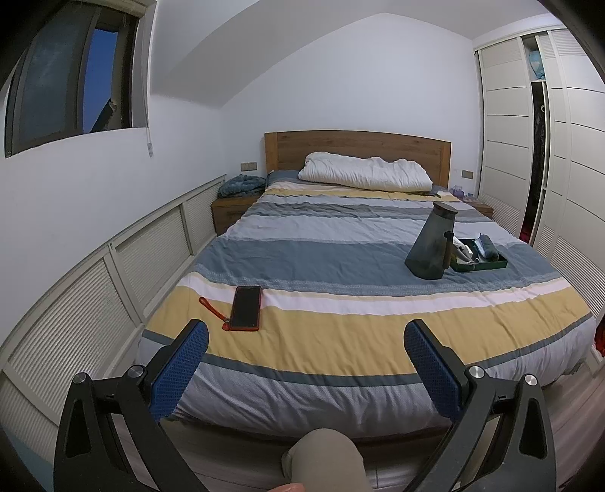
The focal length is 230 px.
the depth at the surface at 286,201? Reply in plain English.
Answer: 1.39 m or so.
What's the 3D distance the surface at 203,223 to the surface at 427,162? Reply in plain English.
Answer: Roughly 2.03 m in a straight line.
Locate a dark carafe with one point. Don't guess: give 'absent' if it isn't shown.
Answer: 433,242
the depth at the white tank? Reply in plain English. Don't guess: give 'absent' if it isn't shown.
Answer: absent
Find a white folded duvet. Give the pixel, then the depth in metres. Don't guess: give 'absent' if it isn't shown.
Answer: 364,176, 1.62 m
